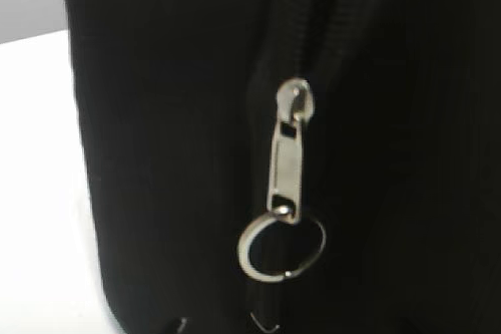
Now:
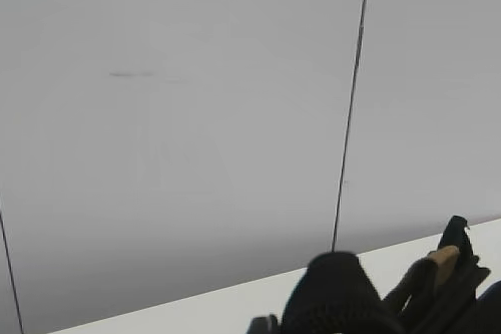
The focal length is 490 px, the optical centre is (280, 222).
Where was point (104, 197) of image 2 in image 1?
out of view
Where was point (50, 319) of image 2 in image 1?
out of view
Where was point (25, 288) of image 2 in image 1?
out of view
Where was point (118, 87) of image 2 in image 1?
out of view
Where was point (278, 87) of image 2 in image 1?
out of view
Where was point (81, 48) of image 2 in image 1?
out of view
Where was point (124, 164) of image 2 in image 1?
out of view
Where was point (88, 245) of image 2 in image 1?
out of view
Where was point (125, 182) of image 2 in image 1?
out of view
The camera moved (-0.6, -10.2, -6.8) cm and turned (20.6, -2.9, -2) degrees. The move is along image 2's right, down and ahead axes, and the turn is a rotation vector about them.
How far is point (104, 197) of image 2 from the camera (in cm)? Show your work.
Match in image 1: out of view, so can't triangulate
Estimated depth ≈ 49.7 cm
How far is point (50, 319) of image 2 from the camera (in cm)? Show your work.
Match in image 1: out of view, so can't triangulate
Estimated depth ≈ 52.4 cm
